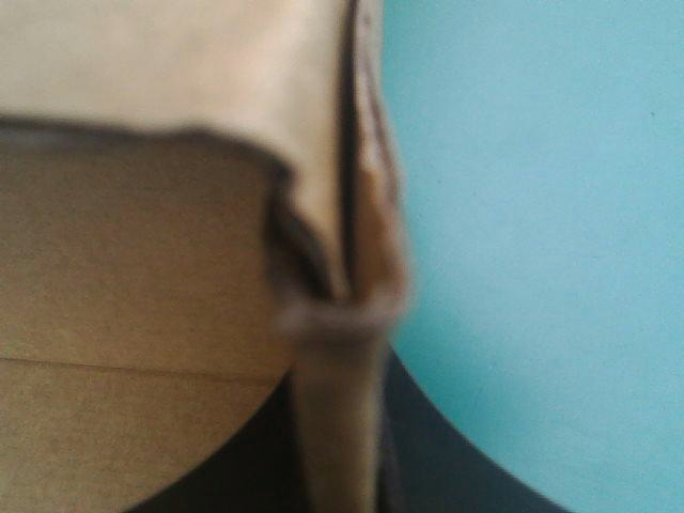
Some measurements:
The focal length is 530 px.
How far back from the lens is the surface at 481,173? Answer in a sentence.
The camera is separated from the surface at 481,173 by 221 millimetres.
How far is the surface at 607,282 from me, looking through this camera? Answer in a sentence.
The distance from the camera to the surface at 607,282 comes out to 208 millimetres.
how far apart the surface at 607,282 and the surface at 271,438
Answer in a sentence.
The surface at 271,438 lies at a distance from the surface at 607,282 of about 174 millimetres.
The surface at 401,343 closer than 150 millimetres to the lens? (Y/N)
N.
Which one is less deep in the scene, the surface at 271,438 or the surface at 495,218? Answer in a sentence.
Looking at the surface at 271,438 and the surface at 495,218, the camera sits closer to the surface at 271,438.
